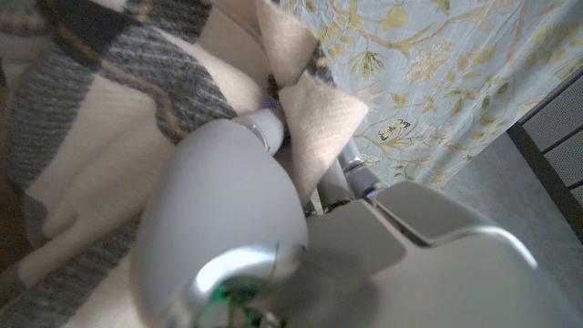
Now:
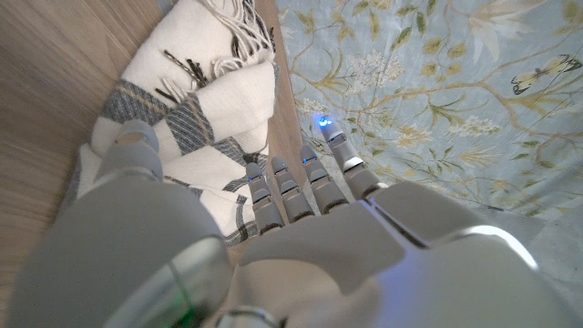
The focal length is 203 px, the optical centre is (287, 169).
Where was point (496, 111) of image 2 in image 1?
[375, 150]
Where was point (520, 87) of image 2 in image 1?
[384, 136]
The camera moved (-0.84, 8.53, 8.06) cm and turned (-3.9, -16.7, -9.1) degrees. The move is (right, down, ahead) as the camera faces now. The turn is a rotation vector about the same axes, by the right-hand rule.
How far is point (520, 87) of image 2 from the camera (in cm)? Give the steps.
Same point in image 1: (384, 136)
Lens distortion: small, but non-square pixels can throw off triangulation
Depth ≈ 41.1 cm
